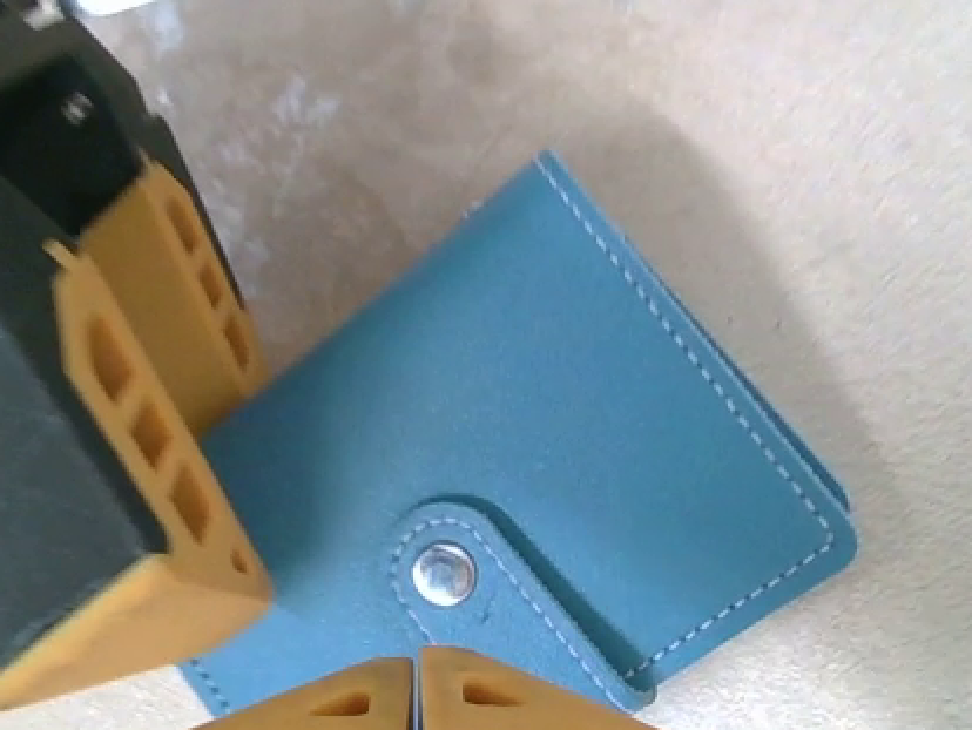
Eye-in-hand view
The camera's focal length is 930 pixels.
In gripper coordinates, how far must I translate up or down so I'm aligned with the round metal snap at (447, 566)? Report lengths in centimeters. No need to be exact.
2 down
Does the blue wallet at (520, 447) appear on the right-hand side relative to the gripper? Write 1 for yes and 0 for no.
1
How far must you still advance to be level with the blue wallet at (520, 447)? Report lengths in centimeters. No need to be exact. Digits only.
5
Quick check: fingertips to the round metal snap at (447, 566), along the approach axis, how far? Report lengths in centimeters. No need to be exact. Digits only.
5
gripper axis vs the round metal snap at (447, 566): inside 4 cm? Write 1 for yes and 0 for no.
1
